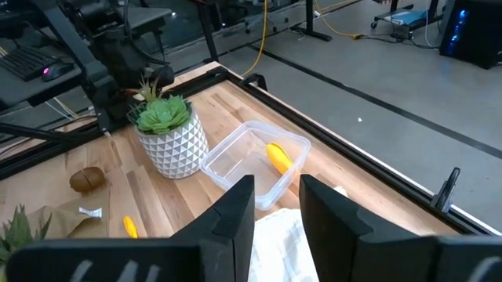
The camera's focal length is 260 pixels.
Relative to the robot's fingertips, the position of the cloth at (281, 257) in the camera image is lower.
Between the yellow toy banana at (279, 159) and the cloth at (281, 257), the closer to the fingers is the cloth.
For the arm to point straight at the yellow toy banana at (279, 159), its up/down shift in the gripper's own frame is 158 mm down.
